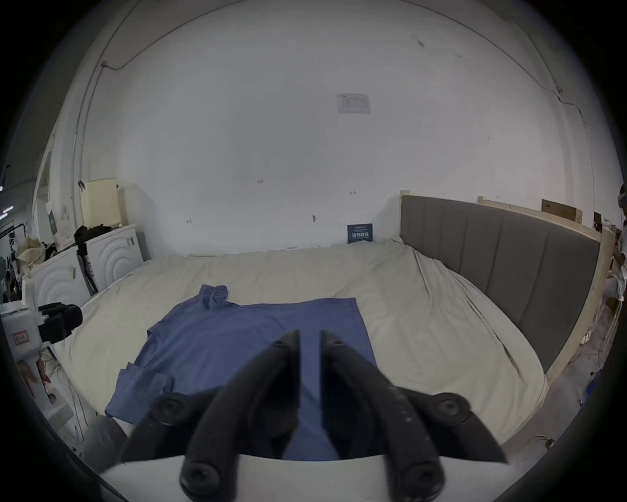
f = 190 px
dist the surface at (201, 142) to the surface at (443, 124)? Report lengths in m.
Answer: 1.817 metres
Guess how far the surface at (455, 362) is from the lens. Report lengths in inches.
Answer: 10.9 inches
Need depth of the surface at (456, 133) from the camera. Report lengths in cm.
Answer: 97.1 centimetres
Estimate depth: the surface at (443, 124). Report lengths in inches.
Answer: 37.8 inches
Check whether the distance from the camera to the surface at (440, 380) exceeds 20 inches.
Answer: no
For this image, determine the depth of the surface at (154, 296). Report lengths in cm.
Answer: 61.7 centimetres
